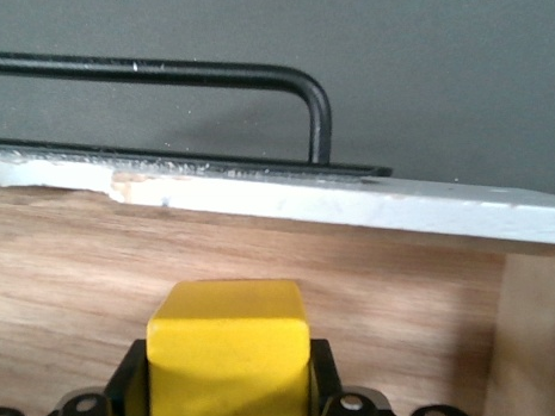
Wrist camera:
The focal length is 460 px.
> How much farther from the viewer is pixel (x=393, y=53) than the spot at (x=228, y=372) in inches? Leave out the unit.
5.6
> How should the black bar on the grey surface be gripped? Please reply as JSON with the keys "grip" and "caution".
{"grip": "close around the long straight part of the bar", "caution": "avoid scraping against the chipped white edge next to it"}
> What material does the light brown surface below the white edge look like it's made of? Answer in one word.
Wood
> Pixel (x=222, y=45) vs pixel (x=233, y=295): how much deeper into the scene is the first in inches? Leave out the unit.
4.7
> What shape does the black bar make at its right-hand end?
It curves in a rounded bend down towards the black strip below it.
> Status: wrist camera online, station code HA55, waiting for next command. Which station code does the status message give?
Station code HA55.
